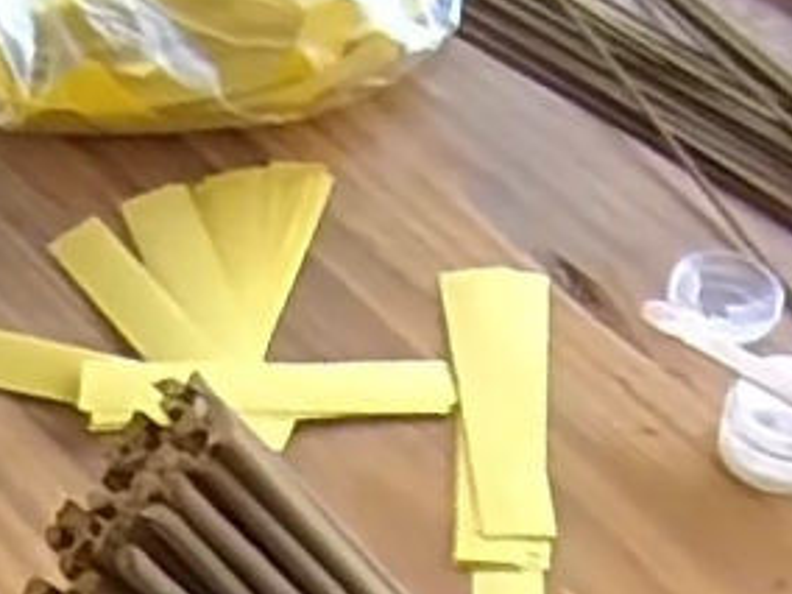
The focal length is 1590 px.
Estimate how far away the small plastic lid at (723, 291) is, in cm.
53.4
